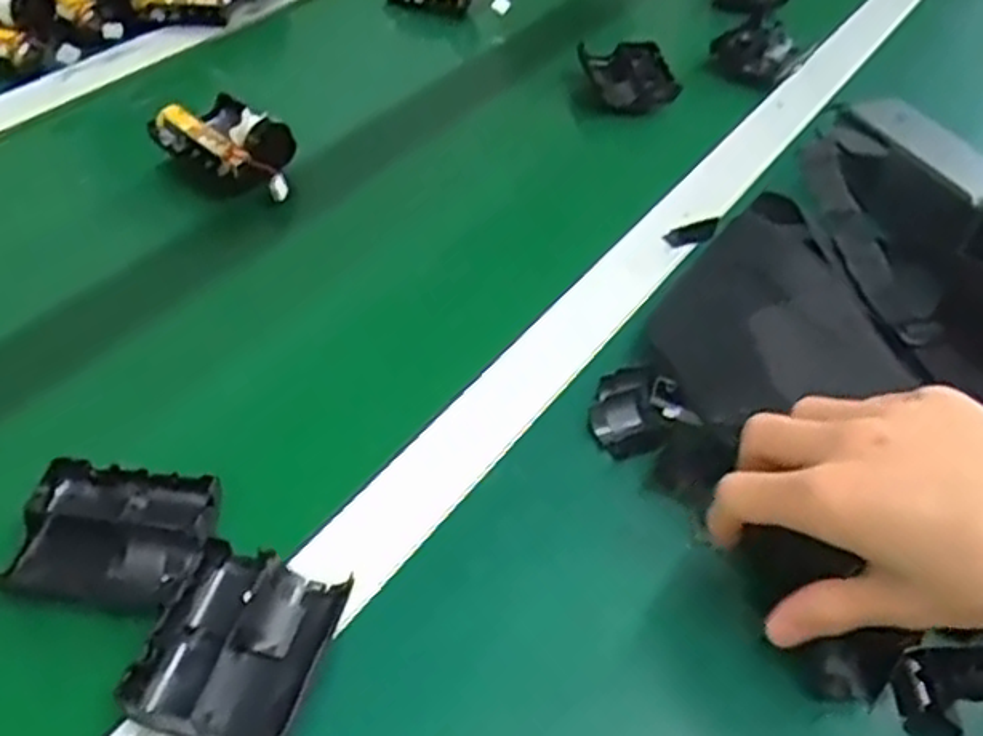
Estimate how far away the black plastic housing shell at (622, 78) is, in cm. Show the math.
Edge pixels: (577, 45), (680, 90)
Actual size ≈ 9.0 cm
Apparent size = √((680 − 577)² + (90 − 45)²) = 112 px
Focal length ≈ 960 px
Distance from the camera = focal length × actual size ÷ apparent size = 960 × 9.0 ÷ 112 = 77.1 cm
